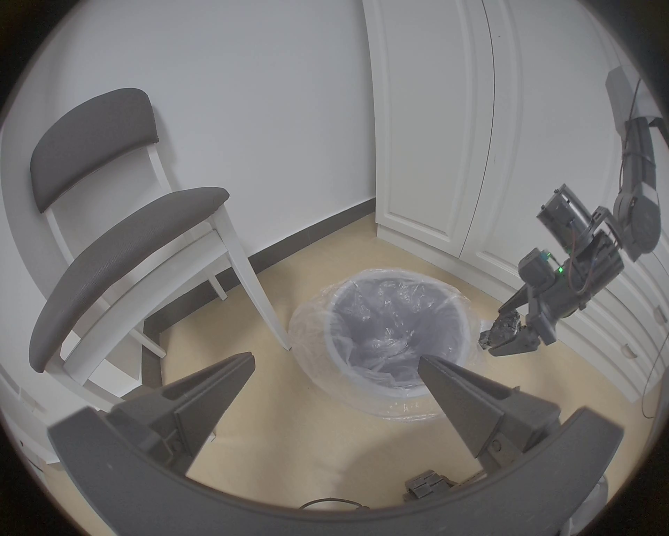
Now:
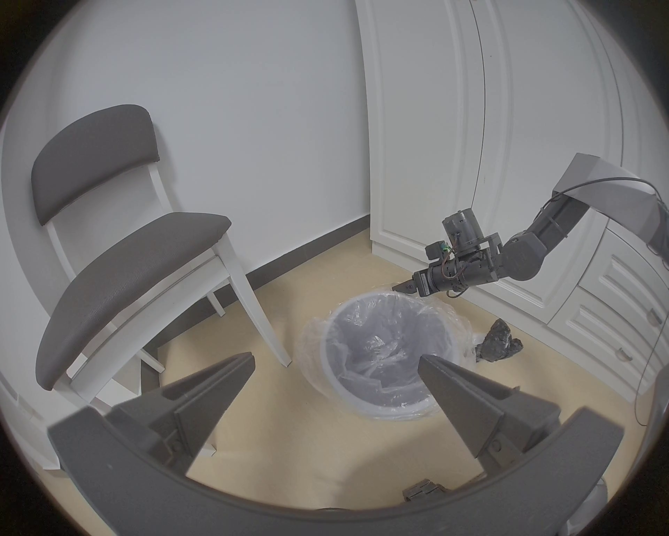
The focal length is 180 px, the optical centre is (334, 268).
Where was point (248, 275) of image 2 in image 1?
[250, 258]
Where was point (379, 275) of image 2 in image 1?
[384, 259]
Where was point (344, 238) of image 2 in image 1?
[348, 221]
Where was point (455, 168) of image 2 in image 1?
[464, 148]
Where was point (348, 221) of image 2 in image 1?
[352, 204]
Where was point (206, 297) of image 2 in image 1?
[207, 281]
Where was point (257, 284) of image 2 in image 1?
[259, 267]
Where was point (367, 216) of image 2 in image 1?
[372, 199]
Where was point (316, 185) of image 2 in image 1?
[320, 167]
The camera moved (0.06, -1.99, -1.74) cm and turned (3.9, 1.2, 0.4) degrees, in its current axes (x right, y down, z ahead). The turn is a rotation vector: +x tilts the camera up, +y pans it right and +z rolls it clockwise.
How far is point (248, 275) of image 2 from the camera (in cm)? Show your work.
Match in image 1: (250, 258)
Lens distortion: small
With the camera's turn undone = (250, 258) rotated by (-3.9, -1.2, -0.4) degrees = (245, 271)
Shift in y = 271 - 275 = -4 px, too small to triangulate
Depth by eye ~ 72.3 cm
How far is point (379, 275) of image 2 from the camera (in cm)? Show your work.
Match in image 1: (384, 259)
Lens distortion: small
With the camera's turn undone = (384, 259) rotated by (-3.9, -1.2, -0.4) degrees = (380, 271)
Shift in y = 271 - 275 = -4 px, too small to triangulate
Depth by eye ~ 77.5 cm
